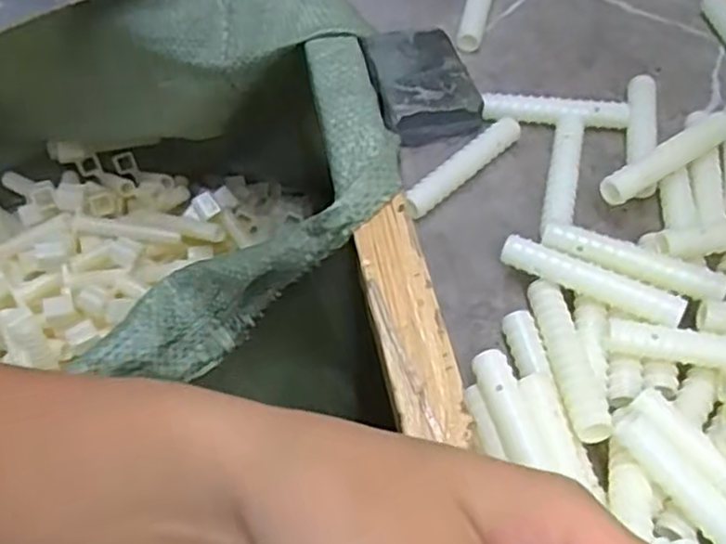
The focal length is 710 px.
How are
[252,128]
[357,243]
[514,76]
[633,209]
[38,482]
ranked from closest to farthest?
[38,482] < [357,243] < [633,209] < [514,76] < [252,128]

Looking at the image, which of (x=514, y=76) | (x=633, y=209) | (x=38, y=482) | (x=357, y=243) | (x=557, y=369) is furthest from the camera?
(x=514, y=76)

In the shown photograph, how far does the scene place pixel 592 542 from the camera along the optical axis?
0.520 ft

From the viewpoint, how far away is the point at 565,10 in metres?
0.444

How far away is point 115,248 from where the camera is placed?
1.799 ft

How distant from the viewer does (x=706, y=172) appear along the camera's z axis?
0.356m

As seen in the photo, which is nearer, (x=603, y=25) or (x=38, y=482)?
(x=38, y=482)

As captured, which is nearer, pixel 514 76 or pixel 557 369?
pixel 557 369

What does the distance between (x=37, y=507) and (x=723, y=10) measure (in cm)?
44.7

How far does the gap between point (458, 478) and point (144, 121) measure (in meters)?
0.464

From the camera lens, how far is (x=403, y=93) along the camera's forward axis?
0.379 m

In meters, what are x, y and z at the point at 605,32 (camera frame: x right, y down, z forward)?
(0.148, -0.146, 0.432)

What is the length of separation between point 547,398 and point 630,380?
4.6 cm

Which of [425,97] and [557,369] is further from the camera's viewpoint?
[425,97]

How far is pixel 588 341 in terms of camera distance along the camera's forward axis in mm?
309

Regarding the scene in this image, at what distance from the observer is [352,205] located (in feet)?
1.071

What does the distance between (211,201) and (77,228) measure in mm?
107

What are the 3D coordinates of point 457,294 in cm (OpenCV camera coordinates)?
(4.5, 1.1, 33.4)

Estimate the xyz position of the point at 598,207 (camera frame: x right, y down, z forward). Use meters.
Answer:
(0.119, -0.033, 0.359)

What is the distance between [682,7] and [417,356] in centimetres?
31.8

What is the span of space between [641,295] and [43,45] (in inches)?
15.82

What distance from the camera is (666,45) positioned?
43.0 centimetres

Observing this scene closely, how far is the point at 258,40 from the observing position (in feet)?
1.331
